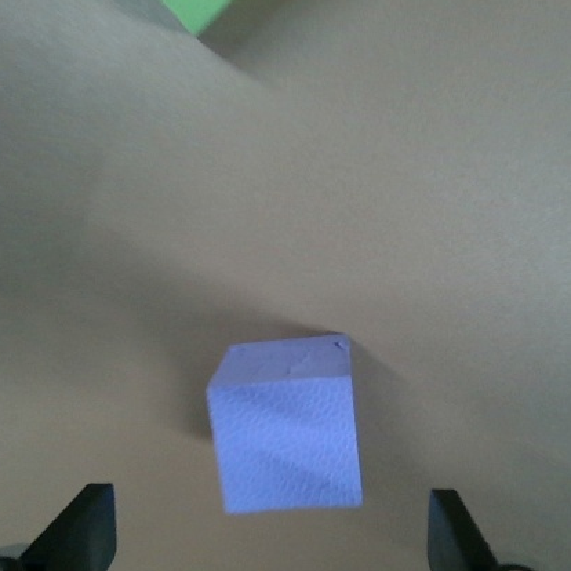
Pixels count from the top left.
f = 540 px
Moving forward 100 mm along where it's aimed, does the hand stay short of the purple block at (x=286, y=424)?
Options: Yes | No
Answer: No
